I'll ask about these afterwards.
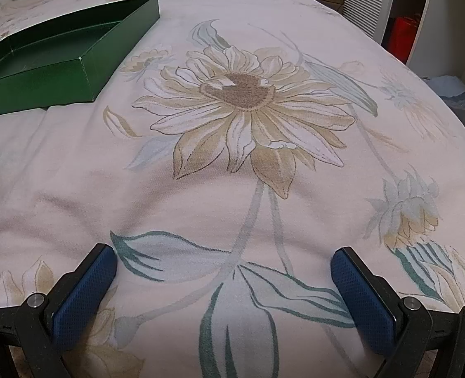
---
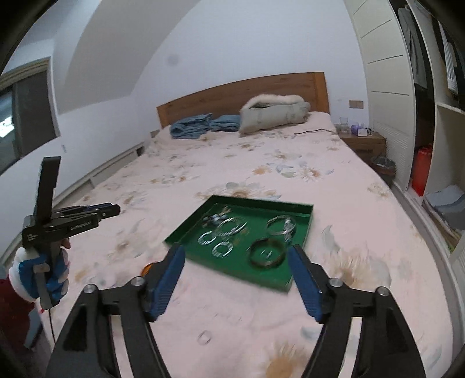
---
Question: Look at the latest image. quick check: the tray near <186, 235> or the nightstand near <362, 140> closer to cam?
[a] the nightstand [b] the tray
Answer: [b] the tray

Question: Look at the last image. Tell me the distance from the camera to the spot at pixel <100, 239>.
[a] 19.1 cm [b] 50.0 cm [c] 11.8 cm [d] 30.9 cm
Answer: [b] 50.0 cm

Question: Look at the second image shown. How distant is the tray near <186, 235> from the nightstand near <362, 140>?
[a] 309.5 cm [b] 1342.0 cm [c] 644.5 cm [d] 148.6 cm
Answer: [d] 148.6 cm

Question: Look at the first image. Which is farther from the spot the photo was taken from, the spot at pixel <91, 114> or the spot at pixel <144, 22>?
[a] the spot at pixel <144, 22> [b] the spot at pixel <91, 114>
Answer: [a] the spot at pixel <144, 22>

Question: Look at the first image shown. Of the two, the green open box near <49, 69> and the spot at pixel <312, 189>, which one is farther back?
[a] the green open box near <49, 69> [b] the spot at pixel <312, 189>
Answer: [a] the green open box near <49, 69>

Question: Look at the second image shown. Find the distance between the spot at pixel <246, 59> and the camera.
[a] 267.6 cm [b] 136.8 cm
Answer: [b] 136.8 cm

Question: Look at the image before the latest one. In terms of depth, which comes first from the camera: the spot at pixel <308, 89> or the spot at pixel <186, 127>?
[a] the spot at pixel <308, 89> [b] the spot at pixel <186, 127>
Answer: [b] the spot at pixel <186, 127>

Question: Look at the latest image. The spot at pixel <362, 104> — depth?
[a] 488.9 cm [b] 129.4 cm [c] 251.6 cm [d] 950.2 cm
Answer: [b] 129.4 cm

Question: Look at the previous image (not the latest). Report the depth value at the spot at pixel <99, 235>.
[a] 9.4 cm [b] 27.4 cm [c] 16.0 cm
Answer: [a] 9.4 cm

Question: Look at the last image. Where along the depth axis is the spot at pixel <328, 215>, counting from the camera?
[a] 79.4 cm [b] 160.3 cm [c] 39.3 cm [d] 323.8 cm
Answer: [c] 39.3 cm

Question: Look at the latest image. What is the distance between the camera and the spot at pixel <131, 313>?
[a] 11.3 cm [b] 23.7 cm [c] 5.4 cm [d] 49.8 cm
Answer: [c] 5.4 cm

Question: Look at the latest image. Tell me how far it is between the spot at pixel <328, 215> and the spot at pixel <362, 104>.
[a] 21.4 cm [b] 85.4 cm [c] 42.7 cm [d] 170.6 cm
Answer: [d] 170.6 cm

